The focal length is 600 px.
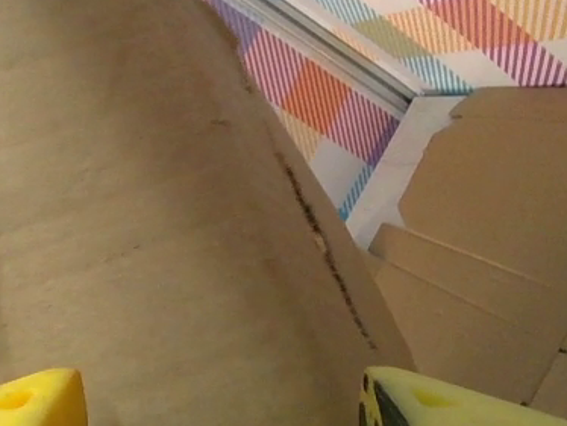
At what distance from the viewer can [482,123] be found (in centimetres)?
75.4

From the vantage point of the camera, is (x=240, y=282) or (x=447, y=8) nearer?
(x=240, y=282)

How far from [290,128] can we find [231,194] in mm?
817

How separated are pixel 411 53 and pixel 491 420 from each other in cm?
78.2

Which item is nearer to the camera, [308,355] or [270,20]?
[308,355]

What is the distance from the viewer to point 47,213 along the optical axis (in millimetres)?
119

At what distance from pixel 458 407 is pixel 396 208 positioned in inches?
29.75

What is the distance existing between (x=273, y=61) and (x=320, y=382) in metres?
0.829

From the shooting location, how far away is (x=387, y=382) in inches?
3.41

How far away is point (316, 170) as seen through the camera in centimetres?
95.4

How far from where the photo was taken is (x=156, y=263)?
0.112 m

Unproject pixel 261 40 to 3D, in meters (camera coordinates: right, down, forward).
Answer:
(-0.033, -0.258, 0.879)

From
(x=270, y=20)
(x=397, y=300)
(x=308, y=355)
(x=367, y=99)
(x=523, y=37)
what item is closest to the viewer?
(x=308, y=355)

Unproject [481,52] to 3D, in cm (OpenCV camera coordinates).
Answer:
(22.5, -18.5, 69.9)

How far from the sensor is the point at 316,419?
10.1cm

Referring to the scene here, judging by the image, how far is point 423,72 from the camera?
84.5 cm

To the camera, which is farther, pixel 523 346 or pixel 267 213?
pixel 523 346

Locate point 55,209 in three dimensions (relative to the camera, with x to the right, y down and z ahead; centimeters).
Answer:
(-4.7, -0.1, 11.9)

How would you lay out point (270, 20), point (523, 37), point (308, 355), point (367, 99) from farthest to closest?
point (367, 99) > point (270, 20) > point (523, 37) > point (308, 355)

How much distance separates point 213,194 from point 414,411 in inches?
2.27

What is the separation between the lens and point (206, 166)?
0.122m

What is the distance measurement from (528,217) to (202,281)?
57.5 cm

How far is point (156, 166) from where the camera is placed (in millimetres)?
121
